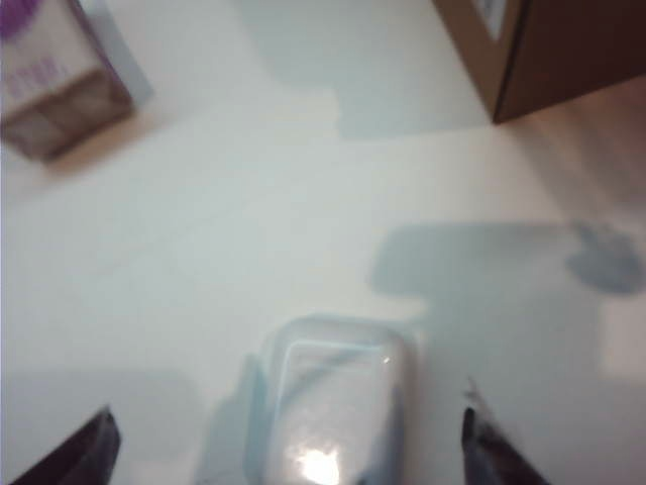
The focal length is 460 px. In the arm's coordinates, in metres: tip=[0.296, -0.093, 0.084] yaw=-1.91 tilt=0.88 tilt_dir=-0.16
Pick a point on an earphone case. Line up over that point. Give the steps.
Earphone case: pixel (333, 404)
Spot straight below the gripper: (327, 425)
Gap right in the image ≈ 0.001 m
Gap up in the image ≈ 0.005 m
Image right, in the arm's axes = (cos(yaw), sin(yaw)) = (cos(-1.91), sin(-1.91)) = (-0.333, -0.943)
Image up, in the arm's axes = (-sin(yaw), cos(yaw)) = (0.943, -0.333)
Move = gap right · image right + gap up · image up = 0.001 · (-0.333, -0.943) + 0.005 · (0.943, -0.333) = (0.004, -0.003) m
Goal = tip + move = (0.296, -0.093) + (0.004, -0.003) = (0.300, -0.096) m
Length of the move = √(0.004² + (-0.003)²) = 0.005 m
Already lined up (within 0.02 m)? 0.005 < 0.02, so yes
